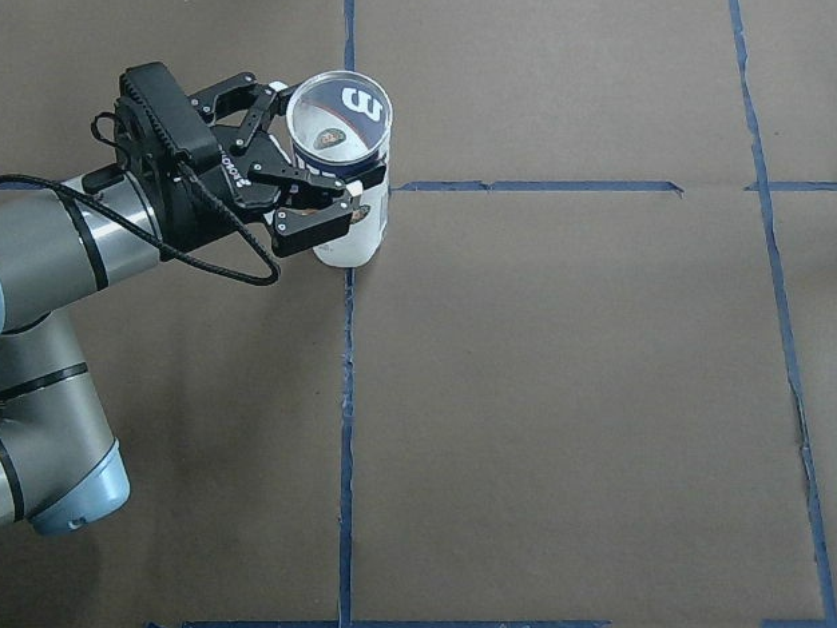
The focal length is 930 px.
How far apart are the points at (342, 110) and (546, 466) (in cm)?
34.5
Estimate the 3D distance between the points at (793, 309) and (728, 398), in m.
0.110
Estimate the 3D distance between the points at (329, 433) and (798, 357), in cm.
42.5
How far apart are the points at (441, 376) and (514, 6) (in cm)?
41.0
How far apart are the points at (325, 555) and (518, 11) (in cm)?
58.2
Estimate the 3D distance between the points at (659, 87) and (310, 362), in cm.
45.0
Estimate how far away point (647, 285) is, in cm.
86.3
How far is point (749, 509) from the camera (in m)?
0.791
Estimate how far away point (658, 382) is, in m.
0.830
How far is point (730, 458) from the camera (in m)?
0.810
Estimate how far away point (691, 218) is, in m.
0.890
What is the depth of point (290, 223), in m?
0.643
